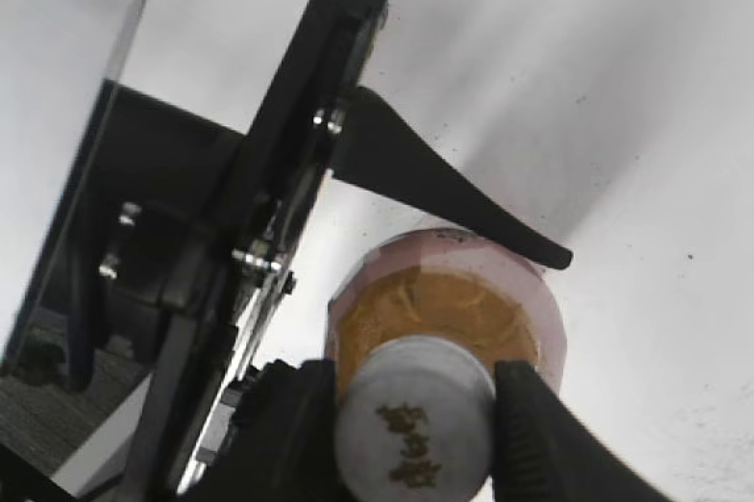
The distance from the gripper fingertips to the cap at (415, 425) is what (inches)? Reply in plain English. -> approx 0.4 inches
